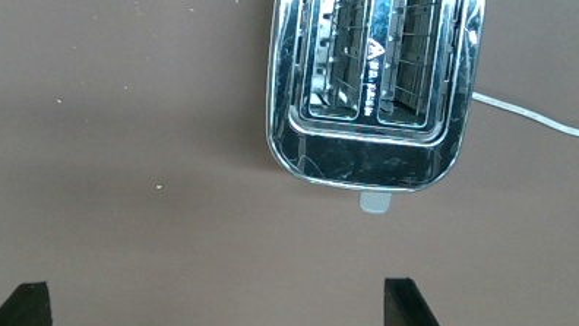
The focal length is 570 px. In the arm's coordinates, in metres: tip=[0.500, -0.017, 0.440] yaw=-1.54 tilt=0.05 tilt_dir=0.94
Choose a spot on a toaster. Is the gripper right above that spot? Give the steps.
Toaster: pixel (380, 60)
Where the gripper would land: (259, 105)
Gap right in the picture: about 0.097 m
Gap up in the picture: about 0.054 m
Picture right, in the arm's axes = (cos(yaw), sin(yaw)) = (cos(-1.54), sin(-1.54)) = (0.031, -1.000)
Picture up, in the arm's axes = (-sin(yaw), cos(yaw)) = (1.000, 0.031)
Move = gap right * picture right + gap up * picture up = 0.097 * (0.031, -1.000) + 0.054 * (1.000, 0.031) = (0.057, -0.095) m
New position = tip + move = (0.500, -0.017) + (0.057, -0.095) = (0.557, -0.112) m
Distance to move = sqrt(0.057^2 + (-0.095)^2) = 0.111 m
Lined up (within 0.02 m)? 0.111 >= 0.02, so no
